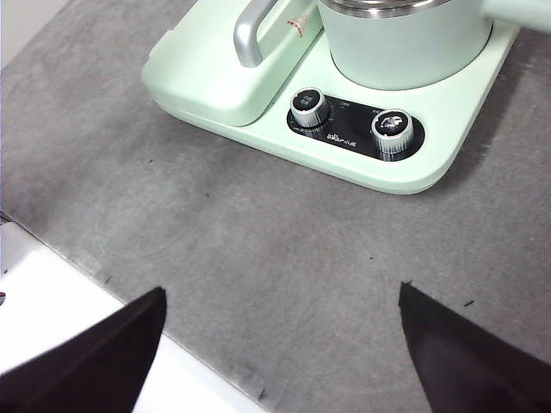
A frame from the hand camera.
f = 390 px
- Given 800 millimeters, is the spot at pixel <170, 368> nearer the camera than that?
- yes
- How far back from the lens is the spot at pixel <216, 225> in mm?
- 419 millimeters or so.
- Camera-to-spot at pixel <373, 378> range in mm?
- Somewhere near 306 millimeters.
- Which is closer to the camera if you compare the spot at pixel <158, 154> and the spot at pixel <249, 91>?
- The spot at pixel <249, 91> sits closer.
- The spot at pixel <76, 230> is how far from the camera in mm?
- Roughly 480 millimeters from the viewpoint.
- Range to the spot at pixel <218, 297> in mm?
- Approximately 379 millimeters.
- How far do you reckon the spot at pixel <249, 91> is from the spot at pixel <216, 225> in mm?
- Just about 145 millimeters.
